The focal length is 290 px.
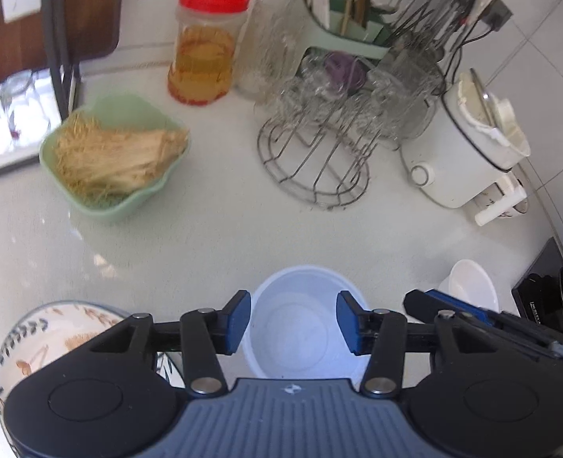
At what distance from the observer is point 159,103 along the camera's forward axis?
370mm

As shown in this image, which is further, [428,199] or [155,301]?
[428,199]

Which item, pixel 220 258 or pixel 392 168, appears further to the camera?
pixel 392 168

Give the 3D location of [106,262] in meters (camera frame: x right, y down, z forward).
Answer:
(-0.174, 0.033, 0.255)

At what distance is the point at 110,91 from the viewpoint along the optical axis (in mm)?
353

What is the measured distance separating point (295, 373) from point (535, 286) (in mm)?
578

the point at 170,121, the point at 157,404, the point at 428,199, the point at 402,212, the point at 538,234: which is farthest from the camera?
the point at 538,234

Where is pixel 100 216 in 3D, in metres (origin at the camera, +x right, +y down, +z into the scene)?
(-0.153, -0.011, 0.218)

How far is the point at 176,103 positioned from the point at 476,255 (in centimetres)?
54.8

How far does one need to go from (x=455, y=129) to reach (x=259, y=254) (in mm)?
327

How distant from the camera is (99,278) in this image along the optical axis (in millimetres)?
246

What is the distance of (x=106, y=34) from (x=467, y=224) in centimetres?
63.7

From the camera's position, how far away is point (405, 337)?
0.271 ft

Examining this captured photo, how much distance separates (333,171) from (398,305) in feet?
0.657

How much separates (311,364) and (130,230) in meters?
0.229

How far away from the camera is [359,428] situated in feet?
0.151

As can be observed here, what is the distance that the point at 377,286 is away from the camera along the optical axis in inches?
13.47

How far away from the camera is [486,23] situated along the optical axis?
0.481 meters

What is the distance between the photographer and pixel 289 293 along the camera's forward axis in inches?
11.40

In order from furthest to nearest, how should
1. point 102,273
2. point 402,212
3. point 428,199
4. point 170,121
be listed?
point 428,199 → point 402,212 → point 170,121 → point 102,273

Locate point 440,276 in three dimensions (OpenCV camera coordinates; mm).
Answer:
(232, 70, 386)

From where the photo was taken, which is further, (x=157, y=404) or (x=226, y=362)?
(x=226, y=362)

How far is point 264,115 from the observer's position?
41.9cm
